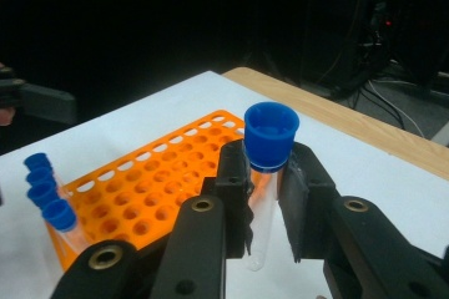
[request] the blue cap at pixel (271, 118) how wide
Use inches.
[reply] It's about 0.5 inches across.
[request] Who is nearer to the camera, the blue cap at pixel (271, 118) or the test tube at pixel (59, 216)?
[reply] The blue cap, by the look of it.
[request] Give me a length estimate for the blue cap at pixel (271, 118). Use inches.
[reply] My estimate is 0.8 inches.
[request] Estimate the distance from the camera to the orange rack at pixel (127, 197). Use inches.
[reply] 10.8 inches, roughly.
